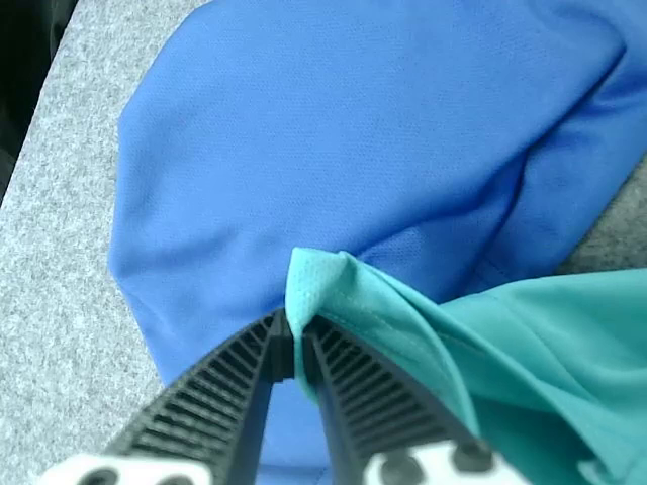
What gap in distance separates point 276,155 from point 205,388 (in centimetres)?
10.5

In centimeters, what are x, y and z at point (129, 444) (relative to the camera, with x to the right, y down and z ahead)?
(-3.4, 3.6, 8.1)

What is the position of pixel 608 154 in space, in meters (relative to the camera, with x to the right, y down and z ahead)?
(0.101, -0.032, 0.161)

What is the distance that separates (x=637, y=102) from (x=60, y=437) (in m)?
0.33

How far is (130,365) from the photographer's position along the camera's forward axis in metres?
0.26

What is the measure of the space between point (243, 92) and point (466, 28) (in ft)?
0.29

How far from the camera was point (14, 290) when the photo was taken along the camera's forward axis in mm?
308

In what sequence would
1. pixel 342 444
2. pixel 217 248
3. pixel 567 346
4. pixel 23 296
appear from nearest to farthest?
pixel 342 444 < pixel 567 346 < pixel 217 248 < pixel 23 296

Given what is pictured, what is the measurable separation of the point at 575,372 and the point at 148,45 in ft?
0.97

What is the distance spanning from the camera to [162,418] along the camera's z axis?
88 millimetres

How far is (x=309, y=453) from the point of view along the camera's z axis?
191 millimetres

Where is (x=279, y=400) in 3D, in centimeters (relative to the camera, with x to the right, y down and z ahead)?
(-1.8, 6.8, 19.7)

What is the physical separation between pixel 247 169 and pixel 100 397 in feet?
0.57

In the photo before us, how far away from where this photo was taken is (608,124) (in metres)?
0.16

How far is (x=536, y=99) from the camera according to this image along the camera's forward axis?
0.509 ft

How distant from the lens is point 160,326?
0.714 ft

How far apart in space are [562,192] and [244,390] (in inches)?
5.43

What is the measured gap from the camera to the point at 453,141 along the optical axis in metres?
0.16

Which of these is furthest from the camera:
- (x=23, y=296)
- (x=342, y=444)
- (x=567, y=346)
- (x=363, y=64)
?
(x=23, y=296)

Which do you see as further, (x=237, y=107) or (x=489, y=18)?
(x=237, y=107)

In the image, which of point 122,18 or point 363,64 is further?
point 122,18

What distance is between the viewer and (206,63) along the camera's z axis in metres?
0.19
